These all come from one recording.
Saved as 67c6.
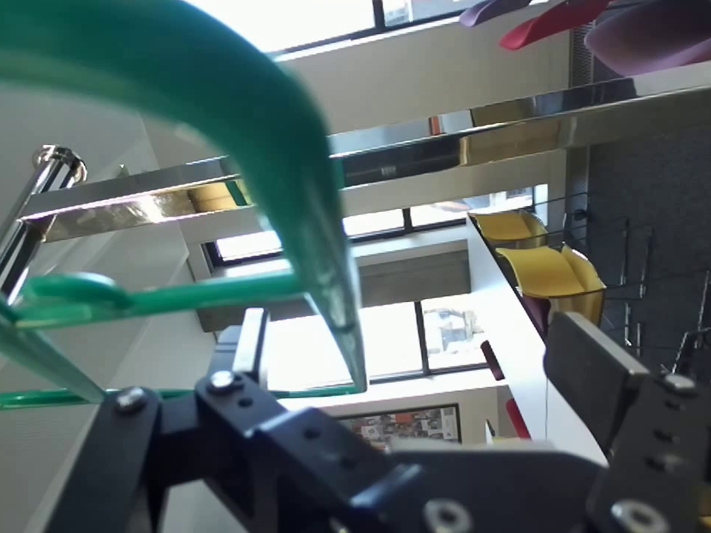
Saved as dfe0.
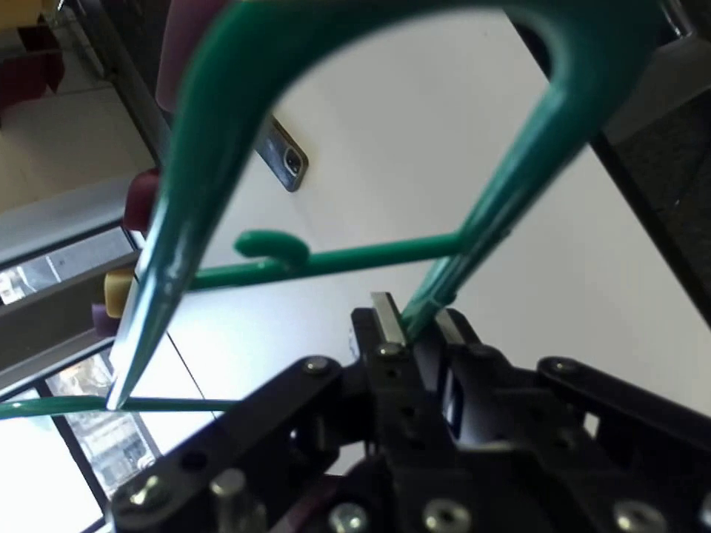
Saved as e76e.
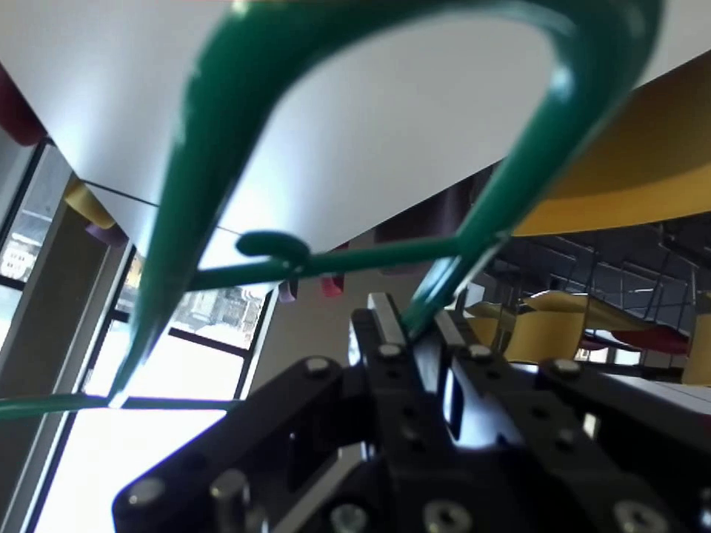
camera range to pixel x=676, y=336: 2.58 m
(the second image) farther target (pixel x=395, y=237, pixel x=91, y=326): pixel x=91, y=326
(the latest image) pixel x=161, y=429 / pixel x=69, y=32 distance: 3.10 m
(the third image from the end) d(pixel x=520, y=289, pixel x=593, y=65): 1.50 m
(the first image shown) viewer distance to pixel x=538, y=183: 3.70 m
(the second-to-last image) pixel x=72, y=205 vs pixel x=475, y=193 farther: pixel x=72, y=205
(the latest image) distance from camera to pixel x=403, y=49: 0.51 m
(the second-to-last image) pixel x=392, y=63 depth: 0.54 m
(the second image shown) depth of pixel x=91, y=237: 3.59 m
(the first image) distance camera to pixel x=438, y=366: 4.68 m
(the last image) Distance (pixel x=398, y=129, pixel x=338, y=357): 2.91 m
